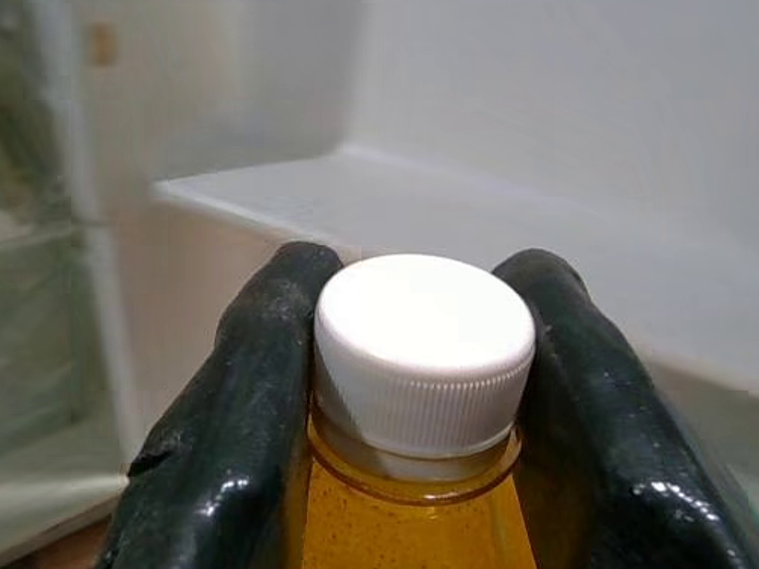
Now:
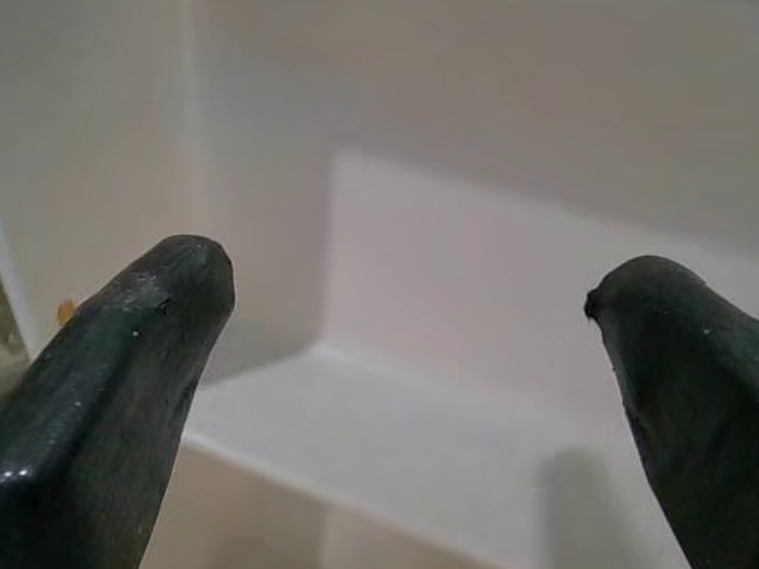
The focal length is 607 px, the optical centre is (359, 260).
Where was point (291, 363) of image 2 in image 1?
[318, 156]
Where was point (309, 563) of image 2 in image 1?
hidden
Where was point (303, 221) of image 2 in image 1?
[341, 6]
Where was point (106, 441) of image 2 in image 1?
on the gripper
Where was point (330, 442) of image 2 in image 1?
[358, 211]
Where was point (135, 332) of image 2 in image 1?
on the gripper
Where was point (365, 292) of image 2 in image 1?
[396, 86]
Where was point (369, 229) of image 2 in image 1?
[408, 9]
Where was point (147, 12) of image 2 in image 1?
out of view
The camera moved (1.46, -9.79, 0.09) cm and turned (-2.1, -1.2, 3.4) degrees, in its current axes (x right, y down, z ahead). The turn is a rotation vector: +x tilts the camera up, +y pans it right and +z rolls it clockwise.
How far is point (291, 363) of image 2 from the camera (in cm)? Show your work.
Same point in image 1: (318, 156)
Lens distortion: small
Without the rotation = (318, 156) rotated by (2.1, 1.2, -3.4) degrees = (324, 135)
Parallax in y = 135 - 363 = -228 px
Pixels from centre = 135 - 260 = -125 px
Depth = (focal length × move down - pixels from centre × move ahead) / parallax = (607 × (-9.79) - (-125) × 0.09) / (-228) = (-5942.53 - (-11.25)) / (-228) = -5931.28 / (-228) = 26.0 cm
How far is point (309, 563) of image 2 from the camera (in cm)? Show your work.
Same point in image 1: hidden, so can't triangulate
Estimated depth ≈ 43.5 cm
